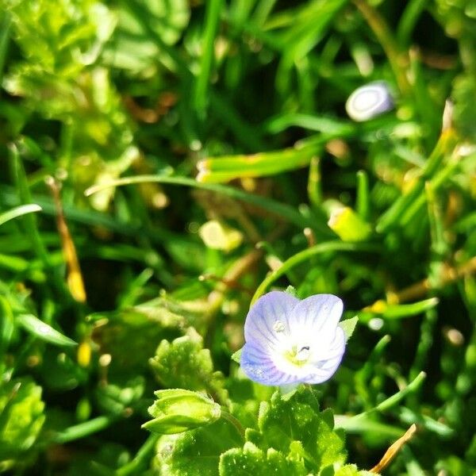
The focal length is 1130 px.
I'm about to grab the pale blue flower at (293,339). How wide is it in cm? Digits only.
1.0

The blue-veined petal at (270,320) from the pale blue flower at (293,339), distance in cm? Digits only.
0.4

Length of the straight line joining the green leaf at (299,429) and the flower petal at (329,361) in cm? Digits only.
0.8

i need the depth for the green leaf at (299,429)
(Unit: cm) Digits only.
10.8

